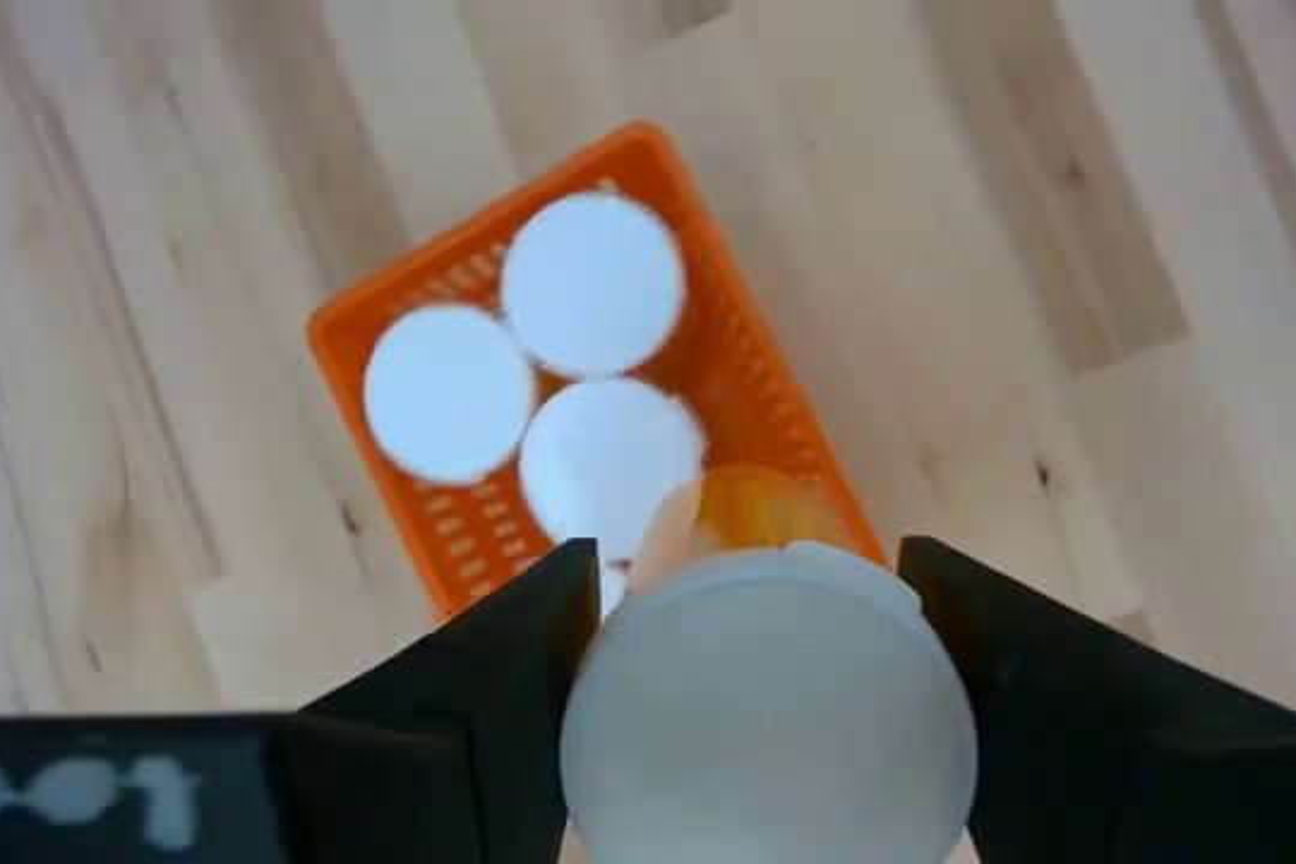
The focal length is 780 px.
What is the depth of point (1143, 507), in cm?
23.8
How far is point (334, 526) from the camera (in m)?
0.276
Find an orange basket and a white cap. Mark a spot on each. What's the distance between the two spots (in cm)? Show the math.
Orange basket: at (476, 541), depth ≈ 22.9 cm
White cap: at (450, 394), depth ≈ 19.6 cm
Gap across the image ≈ 4.1 cm
Depth gap = 22.9 - 19.6 = 3.3 cm
Total distance = sqrt(gap across the image^2 + depth gap^2) = sqrt(4.1^2 + 3.3^2) = 5.3 cm
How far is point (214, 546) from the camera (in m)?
0.283
